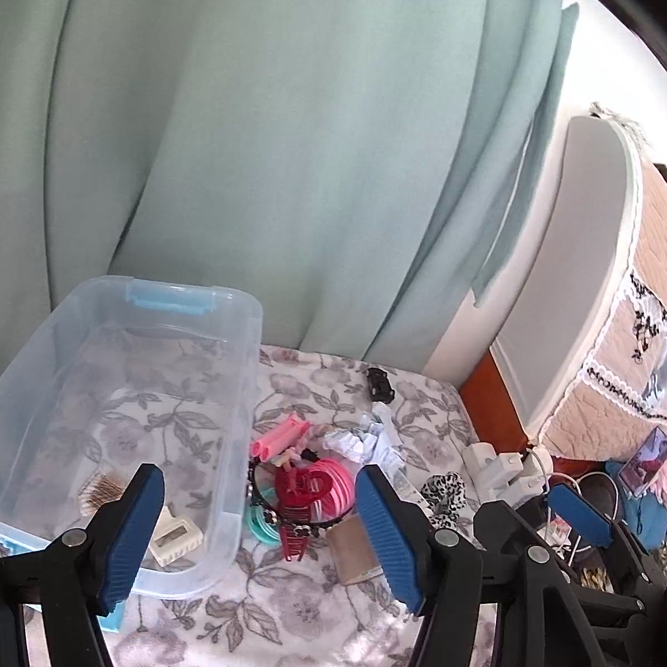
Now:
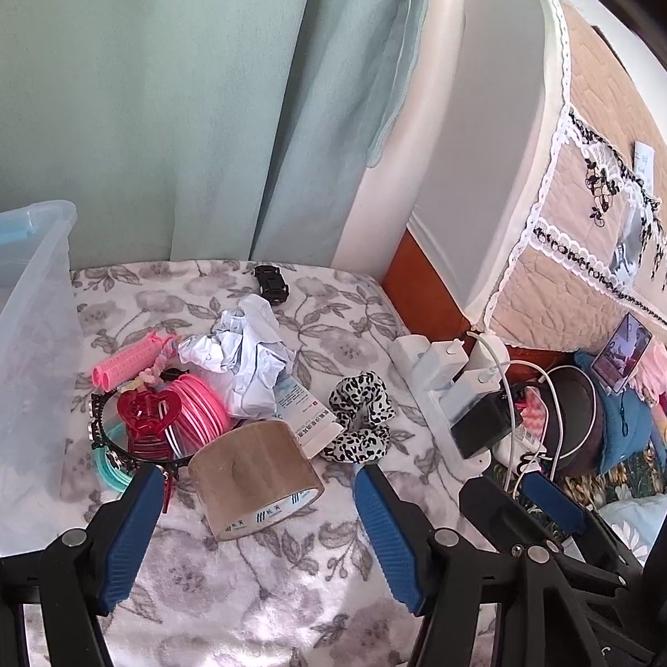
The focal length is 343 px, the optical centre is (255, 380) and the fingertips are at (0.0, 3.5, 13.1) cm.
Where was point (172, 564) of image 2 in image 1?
[296, 600]
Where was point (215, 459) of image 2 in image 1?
[356, 527]
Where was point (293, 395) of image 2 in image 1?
[399, 484]
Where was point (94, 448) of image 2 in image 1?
[250, 505]
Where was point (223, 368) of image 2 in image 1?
[361, 459]
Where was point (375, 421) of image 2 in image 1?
[452, 509]
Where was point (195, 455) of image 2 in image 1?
[336, 522]
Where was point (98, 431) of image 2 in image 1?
[253, 492]
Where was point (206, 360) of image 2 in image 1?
[348, 451]
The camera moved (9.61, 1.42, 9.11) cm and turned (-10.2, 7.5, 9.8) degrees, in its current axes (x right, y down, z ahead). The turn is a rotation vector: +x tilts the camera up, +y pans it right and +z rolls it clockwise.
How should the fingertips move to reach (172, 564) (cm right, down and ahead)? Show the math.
In image 1: (296, 600)
Lens distortion: too large to triangulate
Depth by eye: about 23.1 cm
Right of the camera: about -6.4 cm
Down from the camera: about 14.1 cm
From the fingertips = (right, down, depth) - fingertips = (-6.4, 14.1, 23.1) - (0.0, 3.5, 13.1) = (-6.4, 10.6, 10.0) cm
Would the fingertips close on that exact spot? no
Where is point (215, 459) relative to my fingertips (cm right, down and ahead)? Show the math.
In image 1: (356, 527)
Lens distortion: too large to triangulate
Depth by eye: about 21.6 cm
Right of the camera = (x - centre x) * depth / focal length = (215 - 255) * 21.6 / 343 = -2.5 cm
Down from the camera = (y - centre y) * depth / focal length = (459 - 380) * 21.6 / 343 = 5.0 cm
From the fingertips = (right, down, depth) - fingertips = (-2.5, 5.0, 21.6) - (0.0, 3.5, 13.1) = (-2.5, 1.5, 8.5) cm
Would the fingertips close on that exact spot? no
